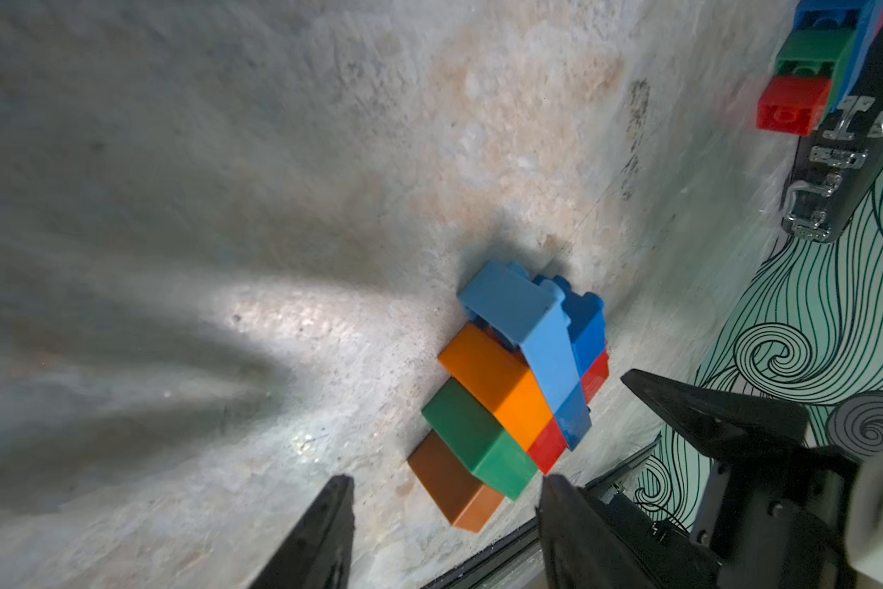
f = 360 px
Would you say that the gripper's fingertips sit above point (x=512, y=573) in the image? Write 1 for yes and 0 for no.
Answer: 1
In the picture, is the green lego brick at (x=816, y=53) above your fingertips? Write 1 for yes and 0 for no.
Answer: 1
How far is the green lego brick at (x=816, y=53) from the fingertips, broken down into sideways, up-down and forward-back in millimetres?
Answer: right 235 mm; up 109 mm; forward 201 mm
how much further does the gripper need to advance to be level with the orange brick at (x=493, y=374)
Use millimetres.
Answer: about 35 mm
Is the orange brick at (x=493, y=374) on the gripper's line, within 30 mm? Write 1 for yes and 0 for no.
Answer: 1
